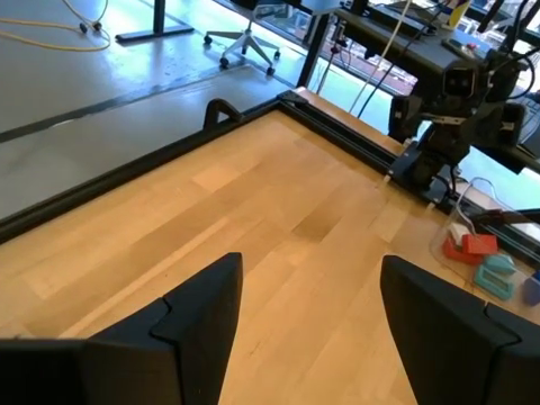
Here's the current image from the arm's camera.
Who's farther from the camera here, the surface at (x=434, y=320) or the surface at (x=198, y=125)? Reply in plain English.
=> When the surface at (x=434, y=320) and the surface at (x=198, y=125) are compared by camera distance, the farther is the surface at (x=198, y=125).
Give me the depth of the surface at (x=260, y=92). Use meters. Reply in plain English.
=> The estimated depth of the surface at (x=260, y=92) from the camera is 2.79 meters.
Please report the distance between the lens and the surface at (x=240, y=28). Use meters. Reply in plain English.
=> From where the picture was taken, the surface at (x=240, y=28) is about 3.52 meters away.
How far away does the surface at (x=475, y=134) sit from the point where this was shot? Use meters. Reply in plain English.
=> By my estimate, the surface at (x=475, y=134) is 0.50 meters from the camera.
